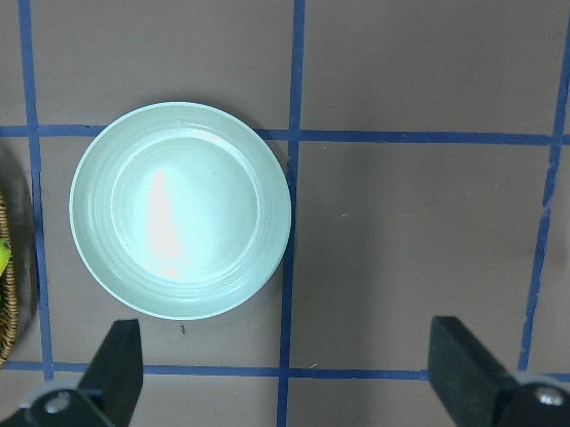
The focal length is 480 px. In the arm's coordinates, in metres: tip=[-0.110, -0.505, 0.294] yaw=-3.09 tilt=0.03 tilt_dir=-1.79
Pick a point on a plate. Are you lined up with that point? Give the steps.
Plate: pixel (181, 210)
Going straight down, the gripper lands at: (267, 202)
Error right in the picture ≈ -0.080 m
Error up in the picture ≈ -0.008 m
Picture right, in the arm's axes = (cos(yaw), sin(yaw)) = (cos(-3.09), sin(-3.09)) = (-0.999, -0.052)
Picture up, in the arm's axes = (-sin(yaw), cos(yaw)) = (0.052, -0.999)
Move = error right × picture right + error up × picture up = -0.080 × (-0.999, -0.052) + (-0.008) × (0.052, -0.999) = (0.080, 0.012) m
New position = tip + move = (-0.110, -0.505) + (0.080, 0.012) = (-0.030, -0.493) m
Length of the move = √(0.080² + 0.012²) = 0.081 m
Lined up (within 0.02 m)? 0.081 ≥ 0.02, so no
